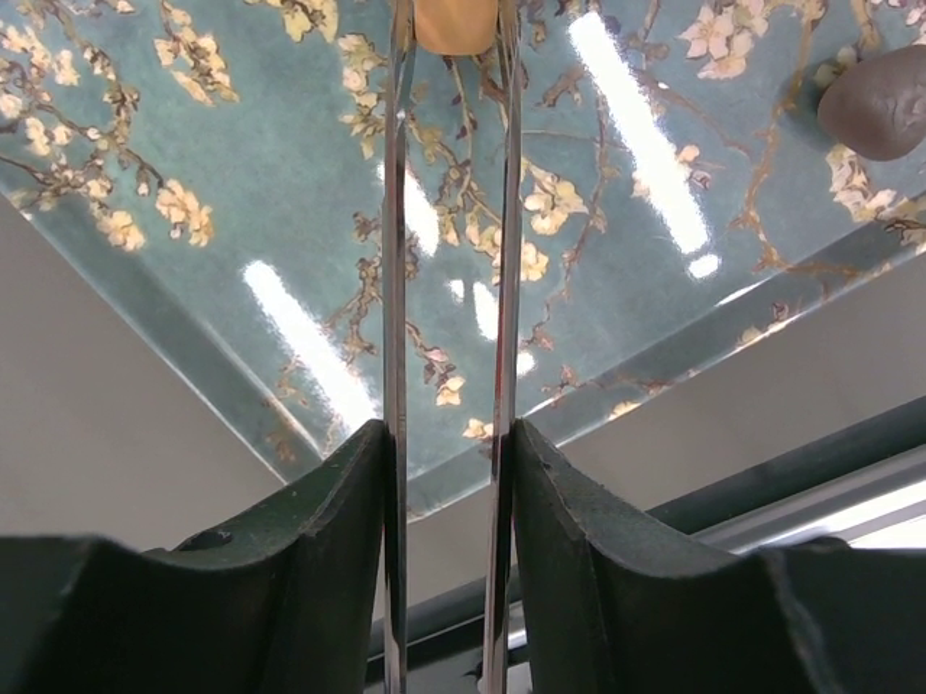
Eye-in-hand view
**The tan chocolate at x=456, y=22 or the dark chocolate at x=877, y=100: which one is nearer the fingertips?**
The tan chocolate.

**Along the gripper's pointing direction, would the tray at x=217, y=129 lie beyond a 30cm advance?**
No.

**Work out how far left or right the tray is from the claw. Use cm.**
8.4cm to the left.

